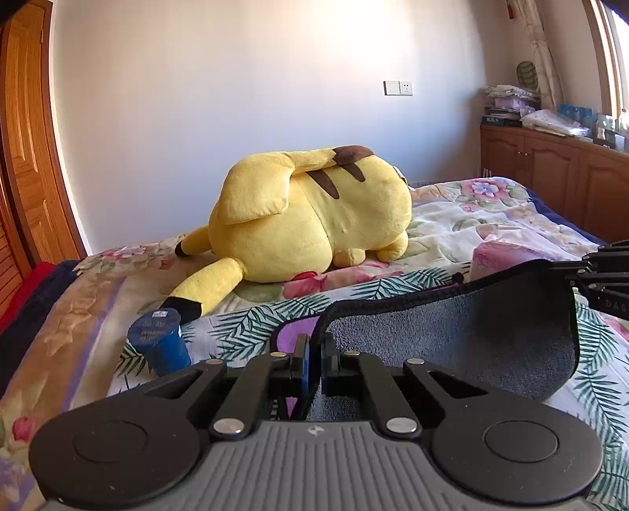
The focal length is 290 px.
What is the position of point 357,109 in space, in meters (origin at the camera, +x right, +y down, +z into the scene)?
(0.209, -0.861, 1.372)

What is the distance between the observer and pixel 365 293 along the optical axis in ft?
1.394

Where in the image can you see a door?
[24,130]

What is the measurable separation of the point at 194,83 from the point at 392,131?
42.64 inches

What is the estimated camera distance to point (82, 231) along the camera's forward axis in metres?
1.303

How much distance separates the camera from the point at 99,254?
25.78 inches

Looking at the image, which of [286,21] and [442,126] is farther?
[442,126]

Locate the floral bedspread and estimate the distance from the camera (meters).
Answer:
(491, 220), 0.665 meters

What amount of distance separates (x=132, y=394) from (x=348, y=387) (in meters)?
0.071

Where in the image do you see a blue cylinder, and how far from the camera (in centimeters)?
[159, 340], 27.7 centimeters

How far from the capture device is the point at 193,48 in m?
1.043

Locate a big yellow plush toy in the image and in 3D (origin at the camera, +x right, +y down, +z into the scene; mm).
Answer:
(311, 212), at (-11, -102, 496)

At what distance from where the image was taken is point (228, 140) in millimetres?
1326

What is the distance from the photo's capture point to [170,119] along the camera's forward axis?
3.935ft

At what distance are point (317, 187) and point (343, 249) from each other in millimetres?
121

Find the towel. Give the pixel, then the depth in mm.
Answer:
(472, 338), 177 mm

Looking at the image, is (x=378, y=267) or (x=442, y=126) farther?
(x=442, y=126)

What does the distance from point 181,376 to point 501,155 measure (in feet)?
6.252

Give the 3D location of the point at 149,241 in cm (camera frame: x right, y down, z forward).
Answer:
(-95.4, -17.8, 147.0)

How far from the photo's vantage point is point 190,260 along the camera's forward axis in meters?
0.627

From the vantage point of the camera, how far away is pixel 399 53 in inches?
48.96

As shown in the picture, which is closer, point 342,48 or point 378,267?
point 378,267
